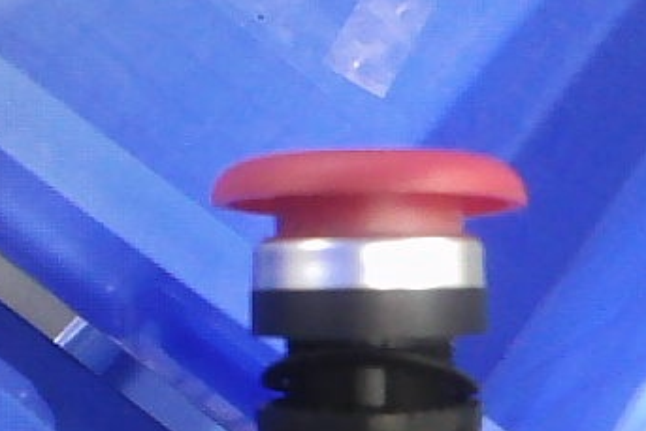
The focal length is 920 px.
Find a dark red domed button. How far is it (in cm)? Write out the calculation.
Pixel: (321, 192)
Edge pixels: (213, 195), (524, 191)
Size in the image = √((524 − 213)² + (195 − 191)²) = 311 px
Real size ≈ 3.8 cm
Depth = focal length × real size / size in the image = 920 × 3.8 / 311 = 11.2 cm
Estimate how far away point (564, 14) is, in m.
0.456
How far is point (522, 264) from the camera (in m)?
0.401
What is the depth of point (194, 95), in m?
0.379
